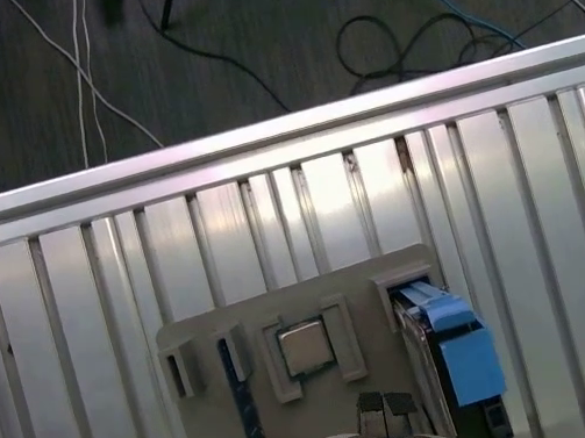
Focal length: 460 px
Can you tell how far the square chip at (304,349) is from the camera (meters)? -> Somewhere near 0.320 meters.
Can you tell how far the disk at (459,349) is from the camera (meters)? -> Somewhere near 0.181 meters.
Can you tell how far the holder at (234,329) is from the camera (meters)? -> Somewhere near 0.318 meters.
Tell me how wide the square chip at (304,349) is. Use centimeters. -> 3.2 centimeters
